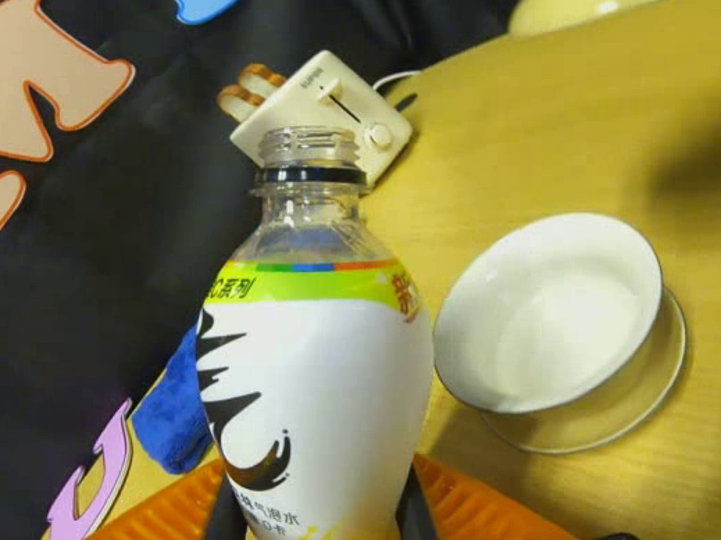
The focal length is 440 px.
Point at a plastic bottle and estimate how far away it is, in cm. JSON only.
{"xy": [316, 318], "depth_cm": 9.0}
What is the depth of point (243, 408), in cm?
9.2
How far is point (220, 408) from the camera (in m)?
0.096
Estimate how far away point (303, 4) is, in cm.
73.1
